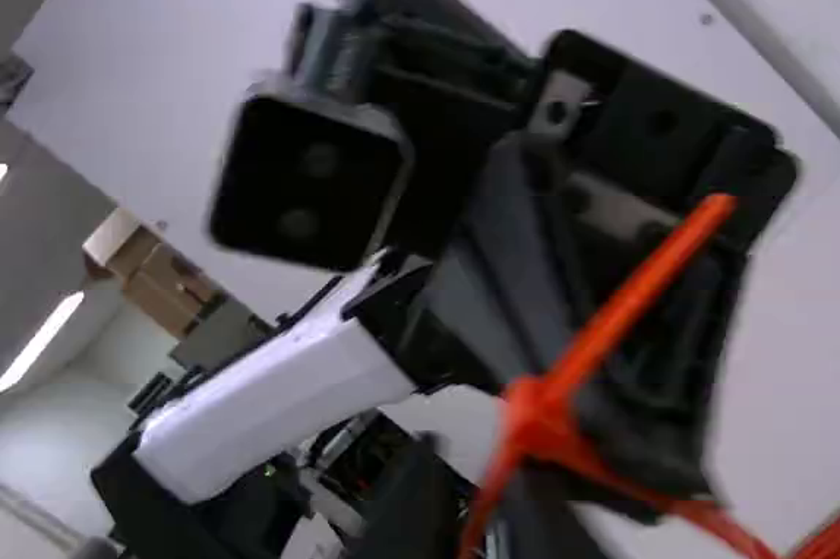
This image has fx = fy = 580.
sideways and vertical correction to aim the gripper at the strap at [586, 353], in mm? Answer in JSON. Positive means left and up.
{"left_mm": -17, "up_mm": 19}
